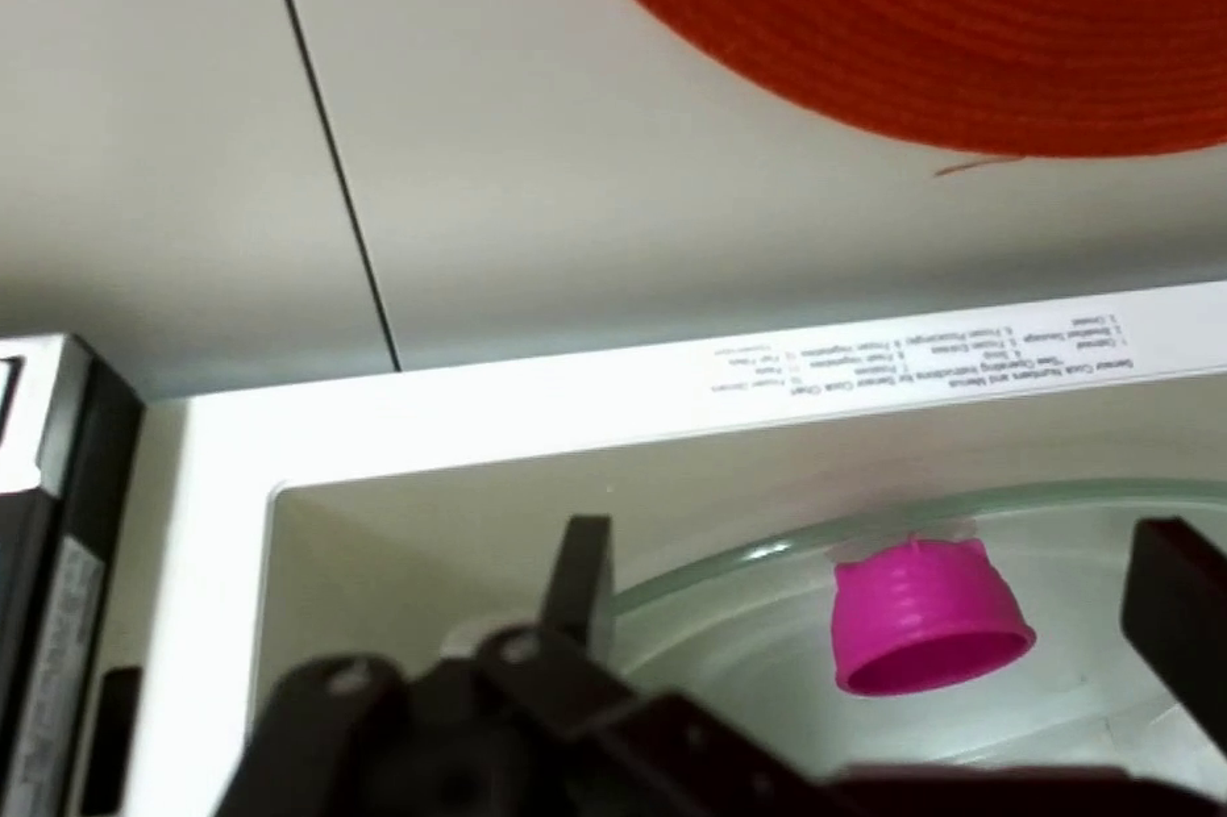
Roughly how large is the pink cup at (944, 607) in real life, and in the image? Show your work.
Actual size ≈ 5.3 cm
Edge pixels: (832, 645), (1007, 587)
Apparent size = √((1007 − 832)² + (645 − 587)²) = 184 px
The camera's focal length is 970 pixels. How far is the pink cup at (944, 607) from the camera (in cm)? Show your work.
Depth = focal length × actual size / apparent size = 970 × 5.3 / 184 = 27.9 cm
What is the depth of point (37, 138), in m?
0.222
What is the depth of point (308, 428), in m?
0.261
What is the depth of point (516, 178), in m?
0.252
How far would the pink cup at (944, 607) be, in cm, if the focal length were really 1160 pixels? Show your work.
Depth = focal length × actual size / apparent size = 1160 × 5.3 / 184 = 33.4 cm
